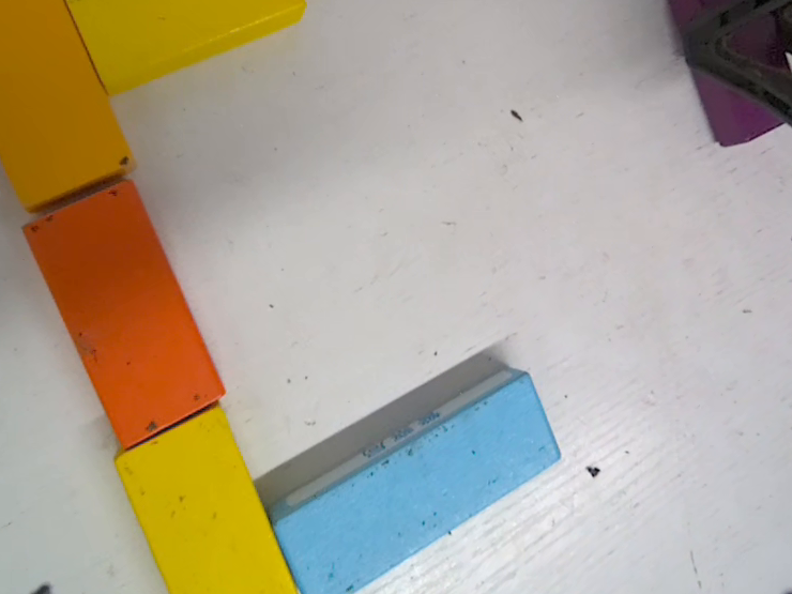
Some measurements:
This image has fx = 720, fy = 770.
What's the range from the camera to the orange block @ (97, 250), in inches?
7.4
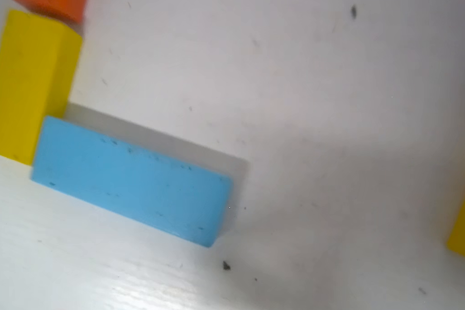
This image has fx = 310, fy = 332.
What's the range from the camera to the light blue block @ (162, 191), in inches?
5.0
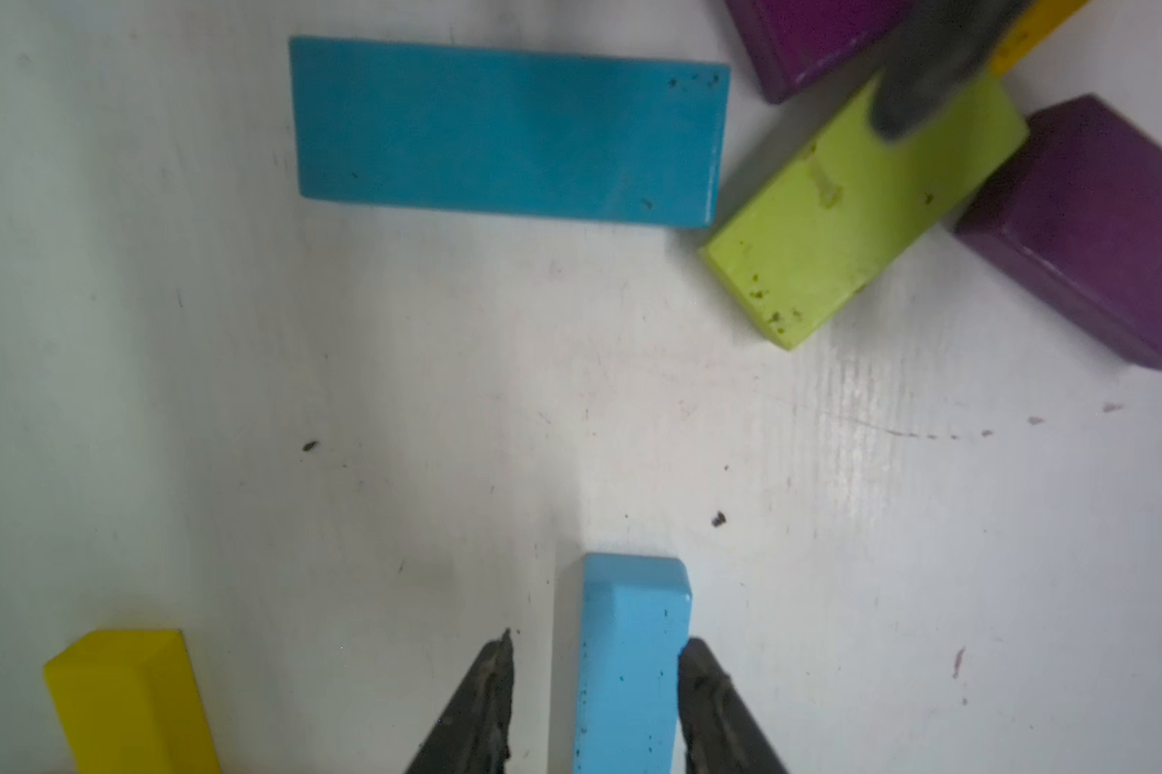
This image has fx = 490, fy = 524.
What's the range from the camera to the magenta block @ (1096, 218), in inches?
3.9
